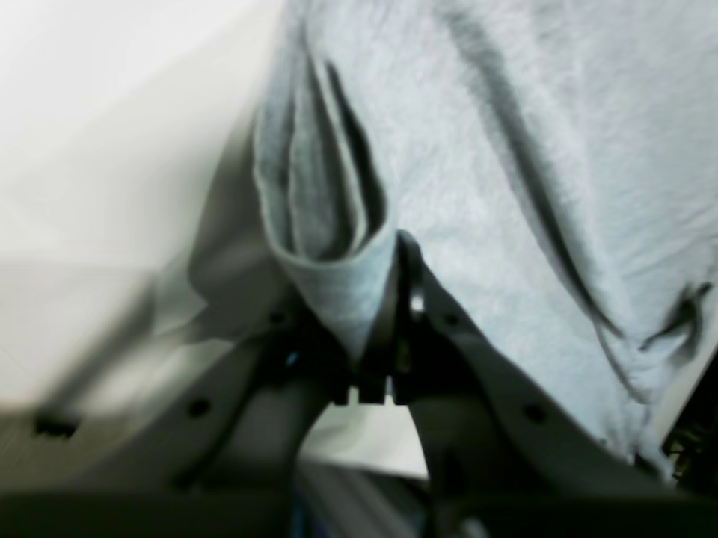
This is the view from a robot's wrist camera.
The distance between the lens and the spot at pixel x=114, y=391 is 124 mm.
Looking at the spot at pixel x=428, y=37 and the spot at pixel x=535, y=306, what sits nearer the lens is the spot at pixel x=428, y=37.
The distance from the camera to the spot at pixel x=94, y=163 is 103 mm.
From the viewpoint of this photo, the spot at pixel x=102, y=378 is 121 mm away.
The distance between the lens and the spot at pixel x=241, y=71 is 114 mm.
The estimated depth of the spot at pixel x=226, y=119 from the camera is 116 mm.
